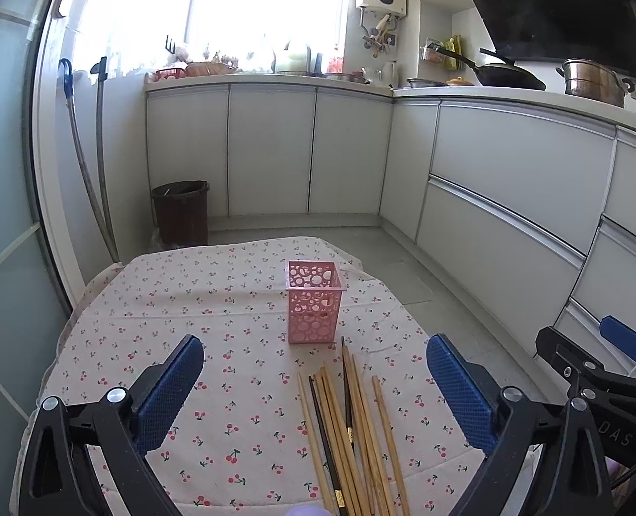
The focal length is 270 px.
Prompt: Depth of the surface at <436, 244> from the viewer? A rough figure will do. Answer in a sentence.
Response: The surface at <436, 244> sits about 40 inches away.

Prompt: distance the brown waste bin at <182, 213> and the cherry-print tablecloth at <210, 327>
A rough figure will do. Answer in a sentence.
Response: It comes to 28 inches.

Prompt: Estimate the distance that separates the surface at <231, 220> and the pink perforated square holder at <314, 301>. A rough figure will do. Tell me briefly.
Response: Close to 42 inches.

Prompt: How far is the surface at <436, 244> from the surface at <213, 94>? A rough figure will do. Tell me briefly.
Response: About 45 inches, straight-line.

Prompt: how far away is the pink perforated square holder at <314, 301> from the camera in this shot
A rough figure will do. Answer in a sentence.
Response: The depth is 14 inches.

